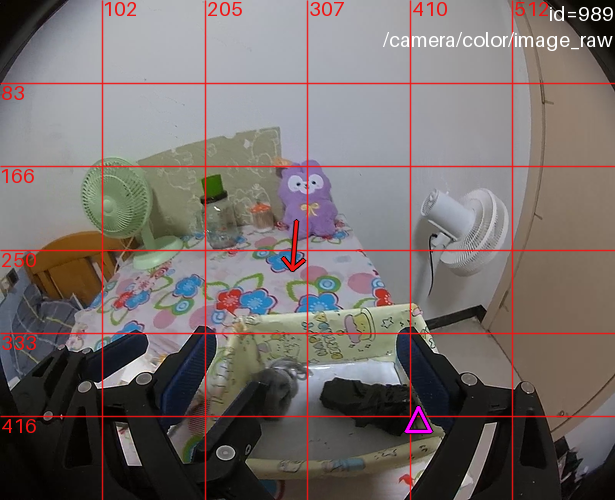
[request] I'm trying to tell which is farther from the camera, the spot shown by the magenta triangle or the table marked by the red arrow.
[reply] table marked by the red arrow
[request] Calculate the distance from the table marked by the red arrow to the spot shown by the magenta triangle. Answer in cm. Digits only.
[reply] 36.2
